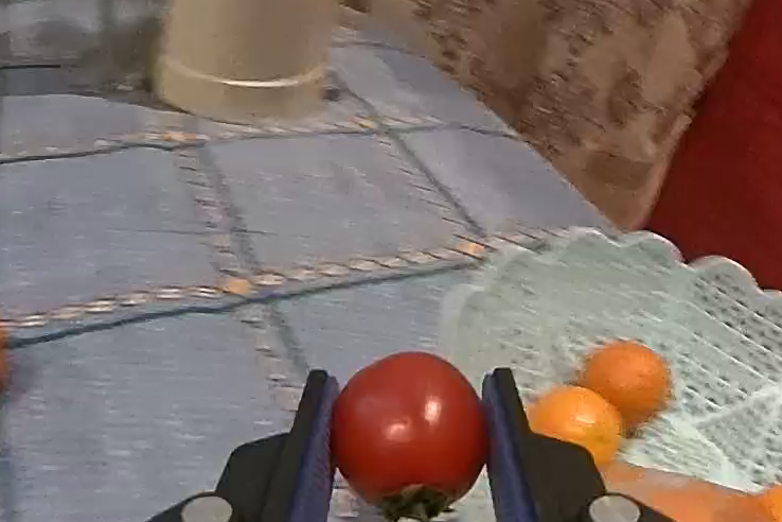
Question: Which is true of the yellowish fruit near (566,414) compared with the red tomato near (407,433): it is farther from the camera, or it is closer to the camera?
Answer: farther

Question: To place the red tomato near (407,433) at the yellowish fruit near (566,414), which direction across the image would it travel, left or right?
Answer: right

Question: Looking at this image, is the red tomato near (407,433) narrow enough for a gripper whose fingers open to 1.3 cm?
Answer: no

